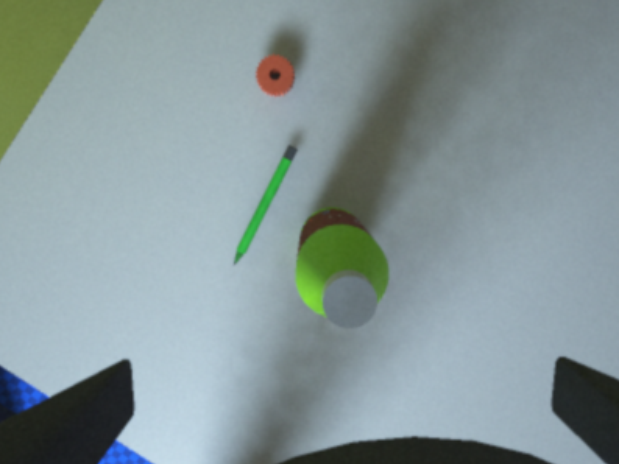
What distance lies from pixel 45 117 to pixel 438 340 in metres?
0.433

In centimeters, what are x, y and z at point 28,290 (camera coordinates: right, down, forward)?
(-27.6, 5.8, 42.0)

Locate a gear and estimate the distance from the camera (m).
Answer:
(275, 67), 0.369 m

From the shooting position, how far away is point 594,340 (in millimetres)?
429

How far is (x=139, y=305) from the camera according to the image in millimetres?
423

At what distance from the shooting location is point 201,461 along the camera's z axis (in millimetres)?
453

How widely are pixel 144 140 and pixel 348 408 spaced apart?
0.336 m

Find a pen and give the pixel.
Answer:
(265, 203)

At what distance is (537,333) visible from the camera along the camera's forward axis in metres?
0.428

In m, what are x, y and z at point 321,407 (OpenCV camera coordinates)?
(0.013, 0.183, 0.442)

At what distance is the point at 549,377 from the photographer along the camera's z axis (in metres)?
0.436

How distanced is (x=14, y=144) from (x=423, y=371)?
0.453 meters

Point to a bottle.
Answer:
(334,257)

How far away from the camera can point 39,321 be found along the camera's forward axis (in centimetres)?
42.6

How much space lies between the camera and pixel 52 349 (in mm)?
431

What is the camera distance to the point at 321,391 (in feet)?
1.440
